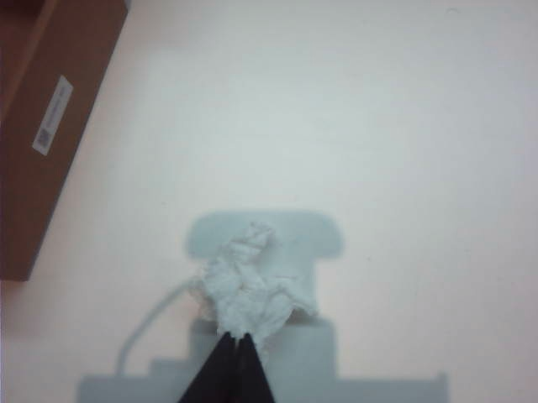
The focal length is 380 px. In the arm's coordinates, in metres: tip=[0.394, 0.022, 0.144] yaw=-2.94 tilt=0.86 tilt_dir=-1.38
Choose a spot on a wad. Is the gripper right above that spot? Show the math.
Wad: at (247, 290)
Where the gripper would land: (255, 335)
Error right in the picture ≈ -0.005 m
Error up in the picture ≈ 0.020 m
Picture right, in the arm's axes = (cos(yaw), sin(yaw)) = (cos(-2.94), sin(-2.94)) = (-0.980, -0.200)
Picture up, in the arm's axes = (-sin(yaw), cos(yaw)) = (0.200, -0.980)
Move = error right × picture right + error up × picture up = -0.005 × (-0.980, -0.200) + 0.020 × (0.200, -0.980) = (0.009, -0.019) m
New position = tip + move = (0.394, 0.022) + (0.009, -0.019) = (0.403, 0.003) m
Distance to move = √(0.009² + (-0.019)²) = 0.021 m
Lined up (within 0.02 m)? 0.021 ≥ 0.02, so no
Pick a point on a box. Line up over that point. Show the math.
Box: at (46, 125)
Where the gripper would land: (255, 335)
Error right in the picture ≈ -0.110 m
Error up in the picture ≈ 0.100 m
Picture right, in the arm's axes = (cos(yaw), sin(yaw)) = (cos(-2.94), sin(-2.94)) = (-0.980, -0.200)
Picture up, in the arm's axes = (-sin(yaw), cos(yaw)) = (0.200, -0.980)
Move = error right × picture right + error up × picture up = -0.110 × (-0.980, -0.200) + 0.100 × (0.200, -0.980) = (0.128, -0.076) m
New position = tip + move = (0.394, 0.022) + (0.128, -0.076) = (0.522, -0.054) m
Distance to move = √(0.128² + (-0.076)²) = 0.149 m
Lined up before moving (within 0.02 m)? 0.149 ≥ 0.02, so no
